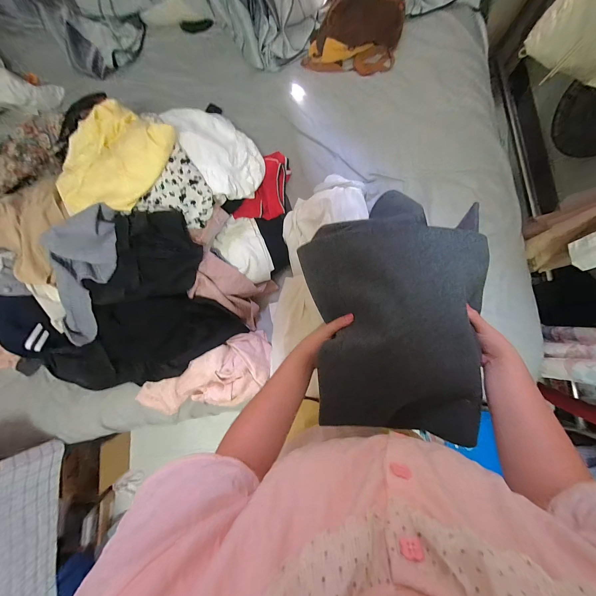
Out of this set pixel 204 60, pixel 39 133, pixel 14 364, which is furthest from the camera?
pixel 204 60

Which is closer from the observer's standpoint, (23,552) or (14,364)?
(23,552)

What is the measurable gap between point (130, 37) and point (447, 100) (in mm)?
1117

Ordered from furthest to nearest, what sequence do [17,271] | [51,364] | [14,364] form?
[14,364] → [51,364] → [17,271]

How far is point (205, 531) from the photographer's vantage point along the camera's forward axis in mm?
191

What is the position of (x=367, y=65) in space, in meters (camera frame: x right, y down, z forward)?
(0.232, -0.779, 0.875)

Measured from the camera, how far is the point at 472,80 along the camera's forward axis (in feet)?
2.820

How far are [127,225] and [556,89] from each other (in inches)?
61.45

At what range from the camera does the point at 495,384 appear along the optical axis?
1.312 ft

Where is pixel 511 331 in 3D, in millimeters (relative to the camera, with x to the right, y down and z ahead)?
(644, 100, 789)

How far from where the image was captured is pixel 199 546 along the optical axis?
0.603ft

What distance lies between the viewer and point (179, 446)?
1456 millimetres

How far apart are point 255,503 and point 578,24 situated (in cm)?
110.7

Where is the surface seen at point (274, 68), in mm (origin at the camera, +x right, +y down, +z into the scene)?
(-83, -803, 915)

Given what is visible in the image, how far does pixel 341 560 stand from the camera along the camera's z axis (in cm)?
15.7

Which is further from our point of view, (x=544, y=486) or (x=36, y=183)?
(x=36, y=183)

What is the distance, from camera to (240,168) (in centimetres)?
73.4

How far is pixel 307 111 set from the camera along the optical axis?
0.894m

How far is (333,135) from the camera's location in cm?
87.9

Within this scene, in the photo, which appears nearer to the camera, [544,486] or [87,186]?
[544,486]

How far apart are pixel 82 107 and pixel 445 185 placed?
3.466ft

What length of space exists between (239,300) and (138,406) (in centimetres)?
52.4

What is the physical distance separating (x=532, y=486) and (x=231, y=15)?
54.32 inches
